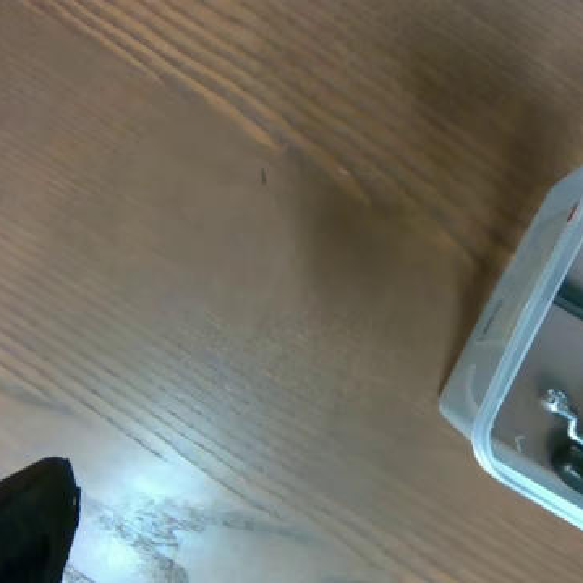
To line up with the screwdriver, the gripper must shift right.
